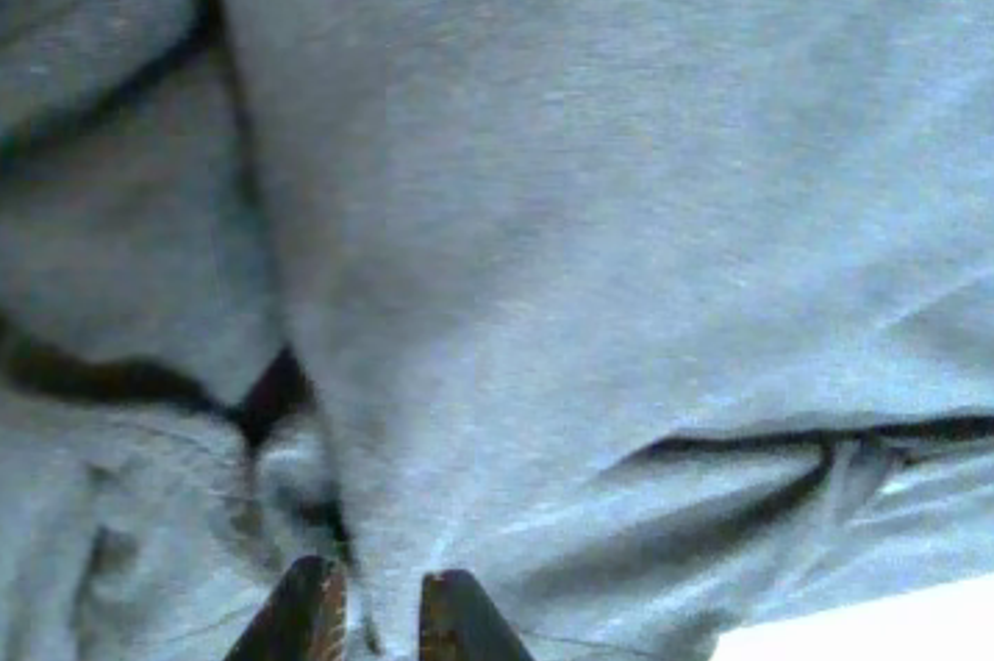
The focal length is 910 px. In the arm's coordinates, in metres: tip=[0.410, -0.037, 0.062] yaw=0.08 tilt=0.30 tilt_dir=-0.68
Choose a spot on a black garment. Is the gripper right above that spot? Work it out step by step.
Black garment: at (659, 123)
Spot straight below the gripper: (303, 279)
Offset right in the image ≈ 0.054 m
Offset up in the image ≈ 0.022 m
Image right, in the arm's axes = (cos(yaw), sin(yaw)) = (cos(0.08), sin(0.08)) = (0.997, 0.080)
Image up, in the arm's axes = (-sin(yaw), cos(yaw)) = (-0.080, 0.997)
Move = offset right × image right + offset up × image up = 0.054 × (0.997, 0.080) + 0.022 × (-0.080, 0.997) = (0.052, 0.026) m
New position = tip + move = (0.410, -0.037) + (0.052, 0.026) = (0.462, -0.011) m
Length of the move = √(0.052² + 0.026²) = 0.058 m
Lined up (within 0.02 m)? 0.058 ≥ 0.02, so no
